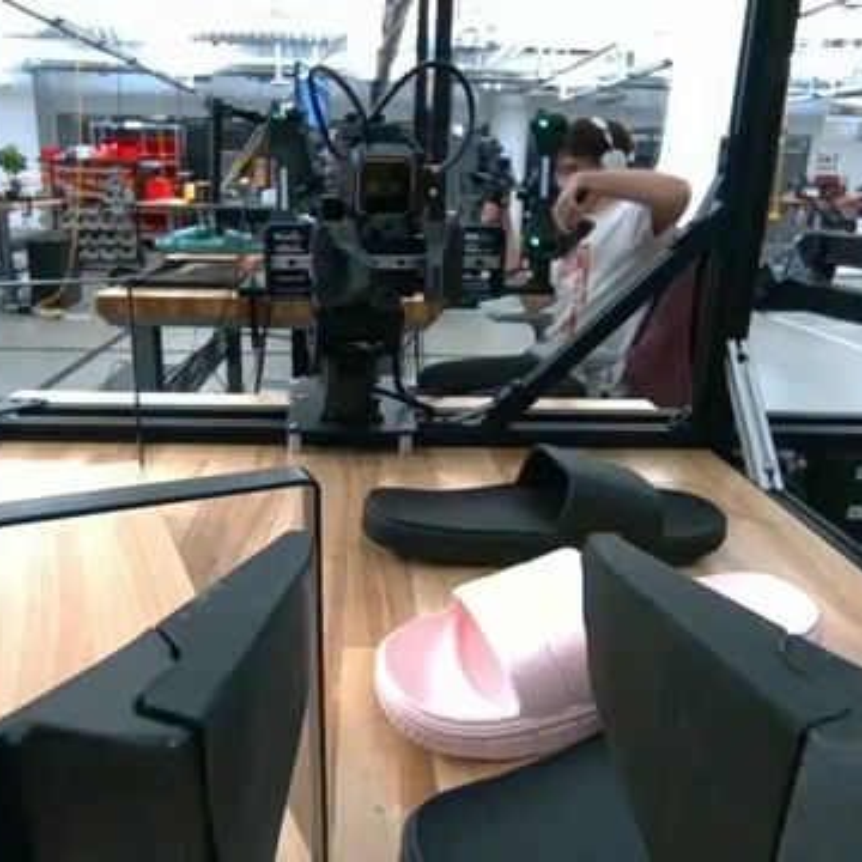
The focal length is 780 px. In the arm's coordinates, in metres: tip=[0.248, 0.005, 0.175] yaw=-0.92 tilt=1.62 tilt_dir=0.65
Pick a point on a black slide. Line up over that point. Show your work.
Black slide: pixel (573, 499)
Where the gripper would land: below the image
Gap right in the image ≈ 0.115 m
Gap up in the image ≈ 0.387 m
Image right, in the arm's axes = (cos(yaw), sin(yaw)) = (cos(-0.92), sin(-0.92)) = (0.606, -0.796)
Image up, in the arm's axes = (-sin(yaw), cos(yaw)) = (0.796, 0.606)
Move = gap right × image right + gap up × image up = 0.115 × (0.606, -0.796) + 0.387 × (0.796, 0.606) = (0.378, 0.143) m
New position = tip + move = (0.248, 0.005) + (0.378, 0.143) = (0.626, 0.148) m
Length of the move = √(0.378² + 0.143²) = 0.404 m
Lined up to begin with (within 0.02 m)? 0.404 ≥ 0.02, so no
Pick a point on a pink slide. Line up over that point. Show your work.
Pink slide: pixel (484, 693)
Where the gripper would land: below the image
Gap right in the image ≈ 0.037 m
Gap up in the image ≈ 0.221 m
Image right, in the arm's axes = (cos(yaw), sin(yaw)) = (cos(-0.92), sin(-0.92)) = (0.606, -0.796)
Image up, in the arm's axes = (-sin(yaw), cos(yaw)) = (0.796, 0.606)
Move = gap right × image right + gap up × image up = 0.037 × (0.606, -0.796) + 0.221 × (0.796, 0.606) = (0.198, 0.104) m
New position = tip + move = (0.248, 0.005) + (0.198, 0.104) = (0.446, 0.109) m
Length of the move = √(0.198² + 0.104²) = 0.224 m
Lined up to begin with (within 0.02 m)? 0.224 ≥ 0.02, so no
